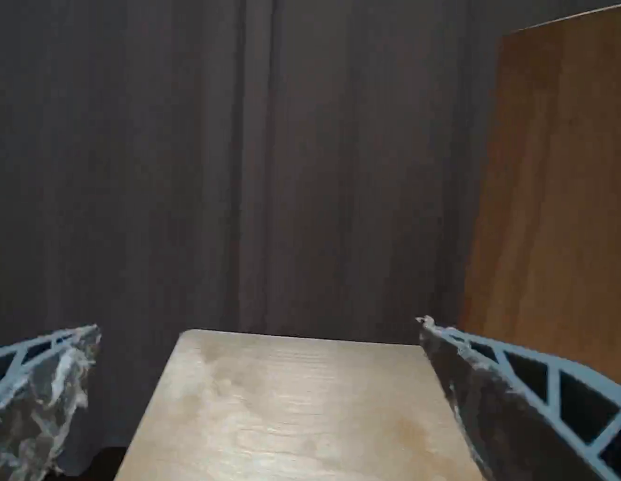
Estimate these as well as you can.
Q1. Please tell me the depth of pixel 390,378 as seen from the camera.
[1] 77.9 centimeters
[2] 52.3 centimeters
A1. 2

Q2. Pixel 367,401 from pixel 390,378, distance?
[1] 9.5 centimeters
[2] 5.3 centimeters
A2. 2

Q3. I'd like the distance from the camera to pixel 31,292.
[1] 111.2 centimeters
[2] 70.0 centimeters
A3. 1

